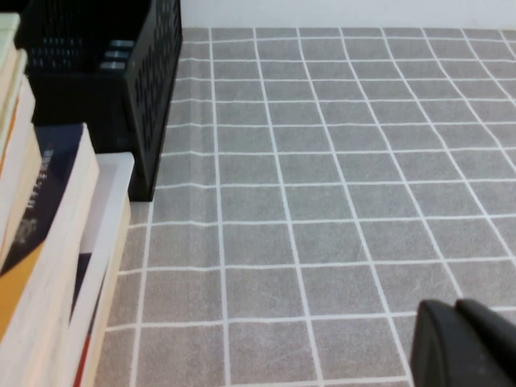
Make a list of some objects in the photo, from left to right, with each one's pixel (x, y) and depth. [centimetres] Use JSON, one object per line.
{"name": "book", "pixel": [22, 164], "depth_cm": 20.3}
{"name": "book", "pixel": [37, 274], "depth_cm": 19.3}
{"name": "book", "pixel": [102, 242], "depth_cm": 26.1}
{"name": "black plastic basket", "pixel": [110, 66], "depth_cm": 47.0}

